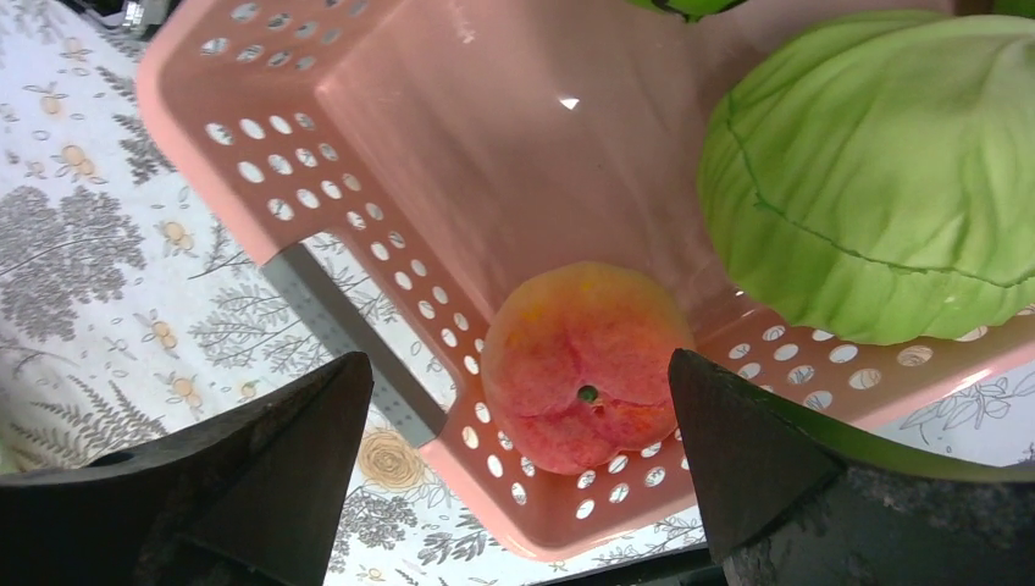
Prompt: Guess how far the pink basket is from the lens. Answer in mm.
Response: 220 millimetres.

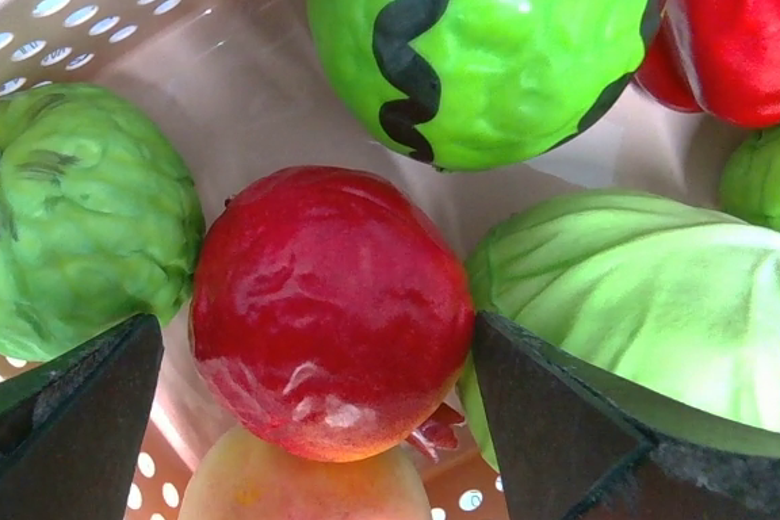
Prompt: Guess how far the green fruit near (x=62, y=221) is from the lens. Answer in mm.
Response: 127 millimetres.

